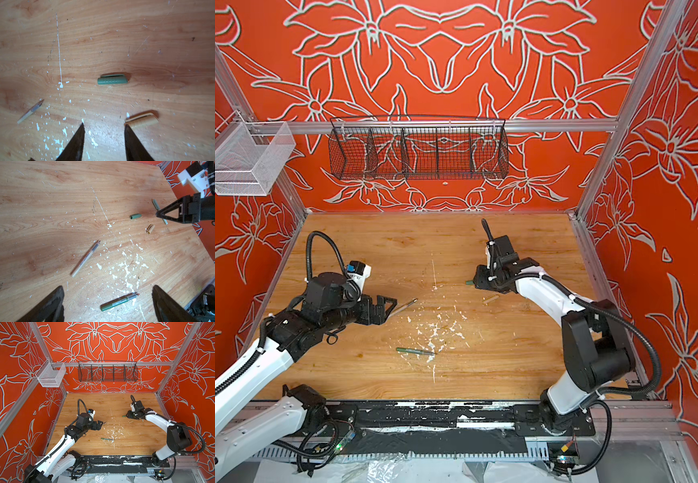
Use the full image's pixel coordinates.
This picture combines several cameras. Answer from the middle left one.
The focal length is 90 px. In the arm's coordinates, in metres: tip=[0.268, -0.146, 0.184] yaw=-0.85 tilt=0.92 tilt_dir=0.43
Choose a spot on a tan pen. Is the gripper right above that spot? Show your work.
Tan pen: pixel (84, 260)
Going straight down, the gripper lands at: (84, 283)
Gap right in the image: about -0.007 m
Gap up in the image: about 0.056 m
Image right, in the arm's axes = (cos(yaw), sin(yaw)) = (cos(-0.85), sin(-0.85)) = (0.660, -0.751)
Image up, in the arm's axes = (-sin(yaw), cos(yaw)) = (0.751, 0.660)
Move = gap right * image right + gap up * image up = -0.007 * (0.660, -0.751) + 0.056 * (0.751, 0.660) = (0.037, 0.042) m
Goal = tip + move = (0.268, -0.146) + (0.037, 0.042) = (0.305, -0.104) m
Distance to move = sqrt(0.037^2 + 0.042^2) = 0.056 m
Lined up (within 0.02 m)? 0.056 >= 0.02, so no
